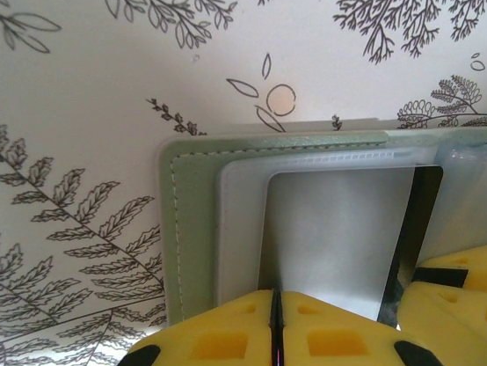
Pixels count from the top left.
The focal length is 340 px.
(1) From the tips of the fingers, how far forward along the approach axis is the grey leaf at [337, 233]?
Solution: The grey leaf at [337, 233] is 11 mm ahead.
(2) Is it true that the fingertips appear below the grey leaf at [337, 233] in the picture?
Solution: Yes.
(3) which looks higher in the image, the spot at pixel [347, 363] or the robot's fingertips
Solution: In the image, the robot's fingertips appear higher than the spot at pixel [347, 363].
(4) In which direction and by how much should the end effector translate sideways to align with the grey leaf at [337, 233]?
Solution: My estimate is 17 mm to the right.
